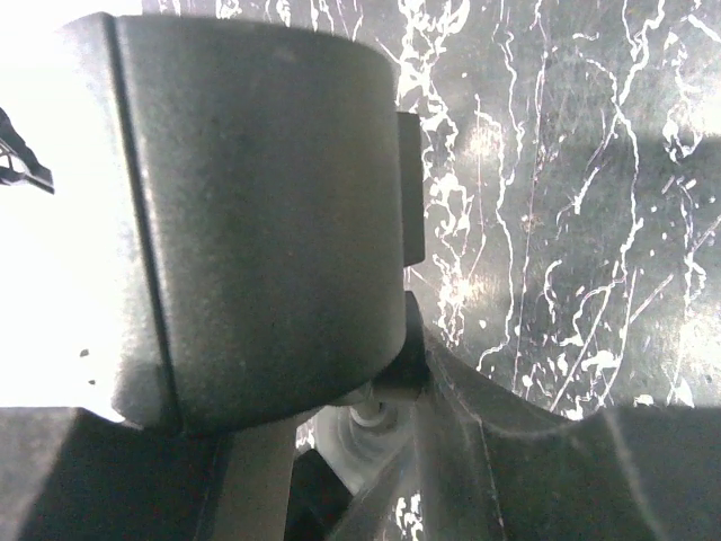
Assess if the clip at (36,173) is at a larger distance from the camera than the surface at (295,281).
Yep.
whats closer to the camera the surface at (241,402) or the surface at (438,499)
From the camera's viewpoint, the closer of the surface at (241,402) and the surface at (438,499) is the surface at (241,402).
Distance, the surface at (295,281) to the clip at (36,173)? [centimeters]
The surface at (295,281) and the clip at (36,173) are 29.9 cm apart.
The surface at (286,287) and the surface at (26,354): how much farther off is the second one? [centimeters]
The range offset of the surface at (26,354) beyond the surface at (286,287) is 58.4 cm.
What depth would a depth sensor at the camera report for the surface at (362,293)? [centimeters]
The depth of the surface at (362,293) is 7.0 cm.
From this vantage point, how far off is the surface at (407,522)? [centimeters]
The camera sees the surface at (407,522) at a depth of 43.1 cm.
